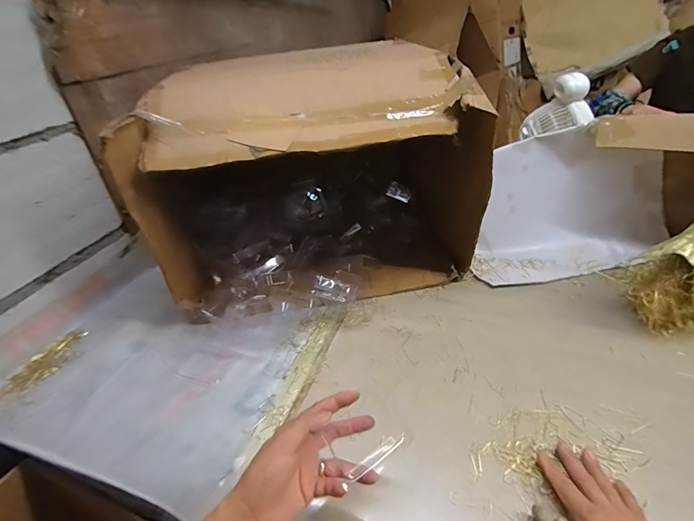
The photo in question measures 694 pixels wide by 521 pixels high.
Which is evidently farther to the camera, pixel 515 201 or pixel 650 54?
pixel 650 54

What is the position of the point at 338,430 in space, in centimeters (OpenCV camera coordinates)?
(-0.9, 18.8, 40.6)

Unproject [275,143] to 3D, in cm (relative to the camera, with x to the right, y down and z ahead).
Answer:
(-10.9, -17.8, 55.7)

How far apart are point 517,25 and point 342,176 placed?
59.44 inches

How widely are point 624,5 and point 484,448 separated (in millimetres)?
2239

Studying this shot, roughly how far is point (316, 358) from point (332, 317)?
0.332 ft

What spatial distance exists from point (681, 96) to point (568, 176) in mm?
912

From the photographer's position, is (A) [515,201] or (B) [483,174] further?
(A) [515,201]

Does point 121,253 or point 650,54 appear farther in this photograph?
point 650,54

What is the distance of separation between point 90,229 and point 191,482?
1.745 feet

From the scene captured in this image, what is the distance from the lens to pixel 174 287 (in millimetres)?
635

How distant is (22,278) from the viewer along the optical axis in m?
0.624

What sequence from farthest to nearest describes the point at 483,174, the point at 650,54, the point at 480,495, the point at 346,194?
the point at 650,54, the point at 346,194, the point at 483,174, the point at 480,495

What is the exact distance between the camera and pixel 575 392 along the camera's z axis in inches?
19.36

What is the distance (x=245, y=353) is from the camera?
1.999 feet

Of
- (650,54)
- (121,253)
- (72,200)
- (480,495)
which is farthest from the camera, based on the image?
(650,54)

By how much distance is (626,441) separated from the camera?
431mm

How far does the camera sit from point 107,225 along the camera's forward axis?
75.1cm

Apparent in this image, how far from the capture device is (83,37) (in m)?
0.638

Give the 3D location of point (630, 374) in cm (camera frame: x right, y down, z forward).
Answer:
(39.1, 15.7, 50.4)

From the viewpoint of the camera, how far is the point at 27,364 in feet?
2.082

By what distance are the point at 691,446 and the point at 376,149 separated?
751 mm

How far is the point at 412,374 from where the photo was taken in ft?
1.793
